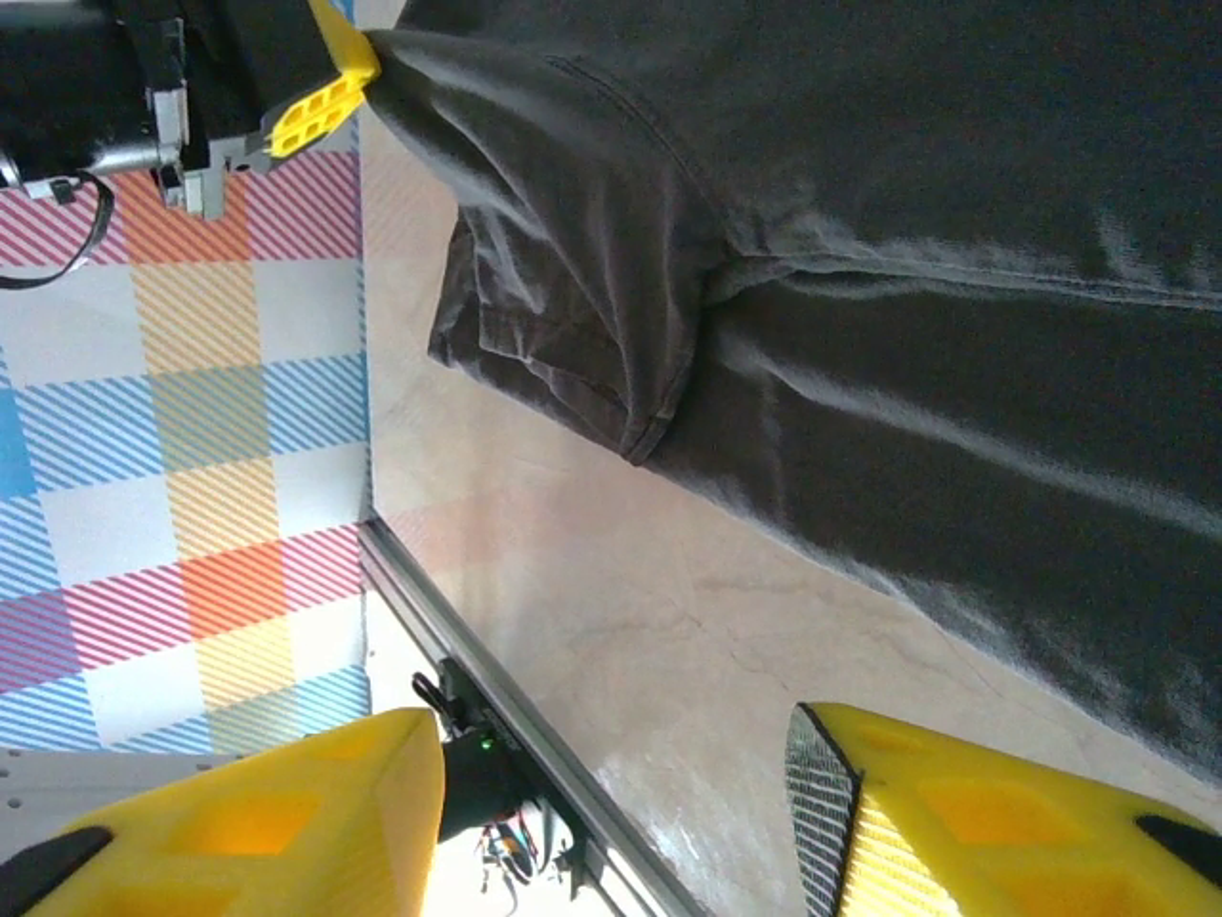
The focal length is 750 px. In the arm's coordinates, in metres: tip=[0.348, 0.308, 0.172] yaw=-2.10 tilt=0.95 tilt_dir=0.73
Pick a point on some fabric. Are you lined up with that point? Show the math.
Fabric: at (863, 268)
Where the gripper would land if lowered vertically: (1118, 520)
Gap right in the image ≈ -0.067 m
Gap up in the image ≈ 0.063 m
Image right, in the arm's axes = (cos(yaw), sin(yaw)) = (cos(-2.10), sin(-2.10)) = (-0.505, -0.863)
Image up, in the arm's axes = (-sin(yaw), cos(yaw)) = (0.863, -0.505)
Move = gap right × image right + gap up × image up = -0.067 × (-0.505, -0.863) + 0.063 × (0.863, -0.505) = (0.088, 0.026) m
New position = tip + move = (0.348, 0.308) + (0.088, 0.026) = (0.436, 0.334) m
Length of the move = √(0.088² + 0.026²) = 0.092 m
Lined up (within 0.02 m)? 0.092 ≥ 0.02, so no
